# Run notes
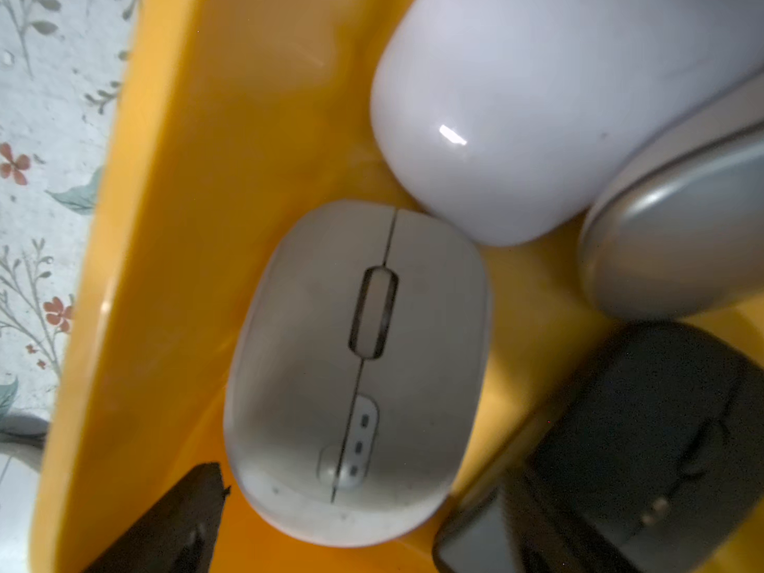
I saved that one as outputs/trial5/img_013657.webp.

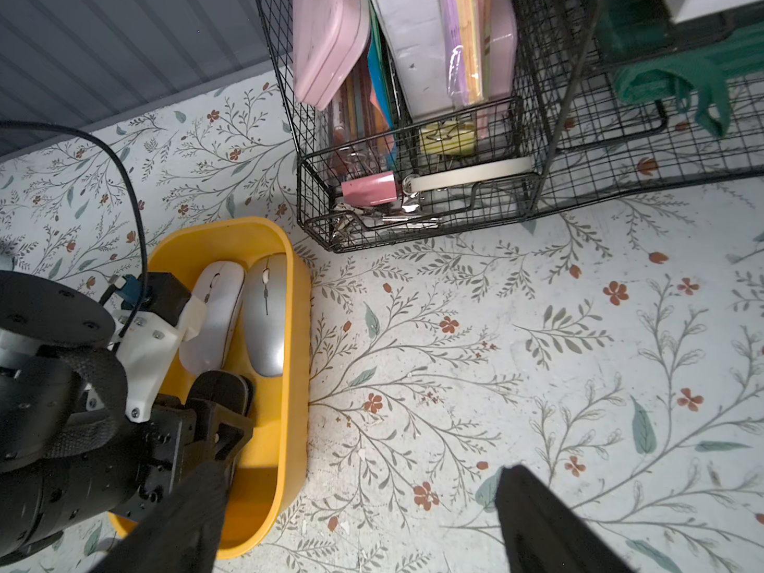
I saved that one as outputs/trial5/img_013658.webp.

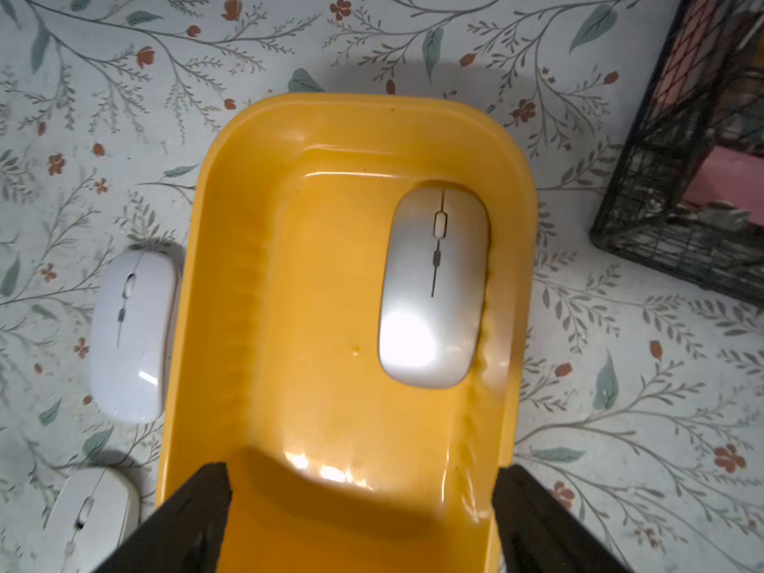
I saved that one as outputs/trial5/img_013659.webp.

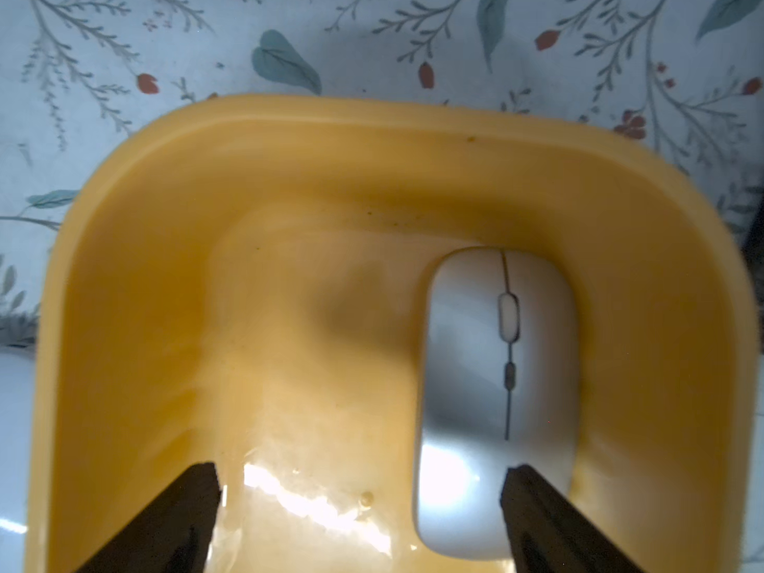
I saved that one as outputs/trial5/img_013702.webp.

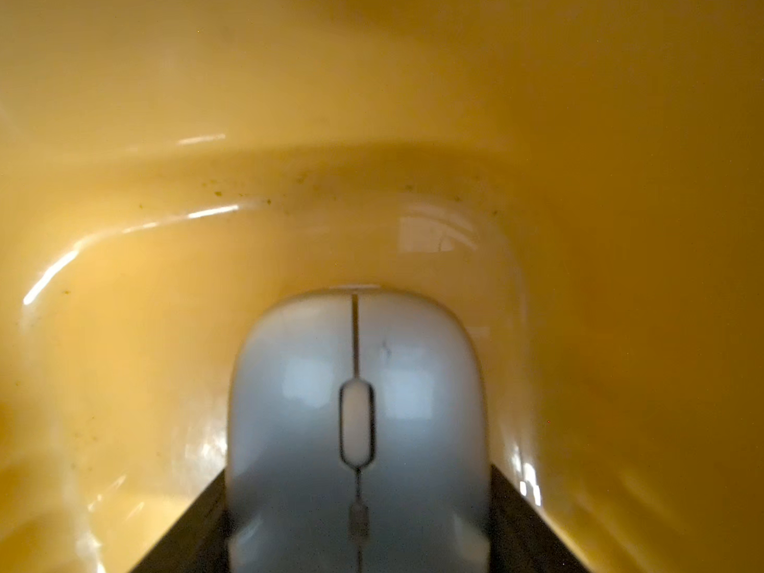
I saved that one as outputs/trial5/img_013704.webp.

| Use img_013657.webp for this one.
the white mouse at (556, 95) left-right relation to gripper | Right |
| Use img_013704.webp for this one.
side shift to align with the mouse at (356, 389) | 0.2 centimeters left |
